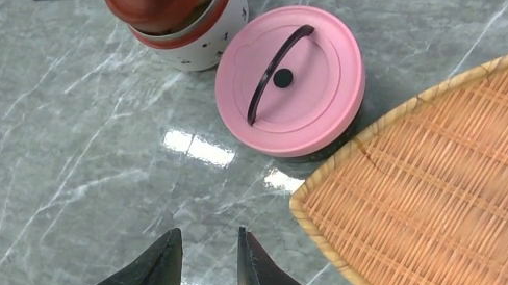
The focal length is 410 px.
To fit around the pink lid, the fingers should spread 12 cm.
